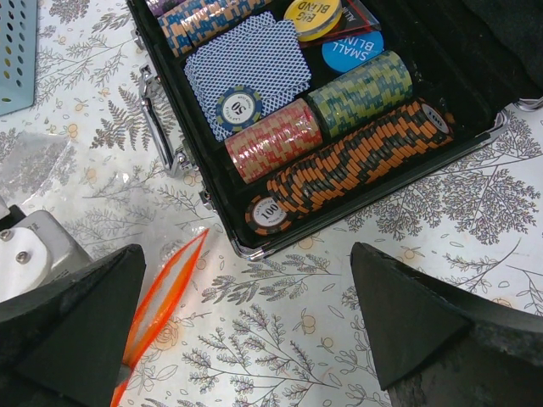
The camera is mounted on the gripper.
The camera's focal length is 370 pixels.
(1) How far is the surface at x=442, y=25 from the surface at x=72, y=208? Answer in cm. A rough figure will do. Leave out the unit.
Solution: 35
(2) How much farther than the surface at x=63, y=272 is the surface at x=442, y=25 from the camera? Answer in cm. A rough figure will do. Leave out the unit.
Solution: 11
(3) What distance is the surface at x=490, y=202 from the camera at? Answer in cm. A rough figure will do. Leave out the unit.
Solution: 28
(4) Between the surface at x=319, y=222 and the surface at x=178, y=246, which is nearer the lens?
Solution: surface at x=319, y=222
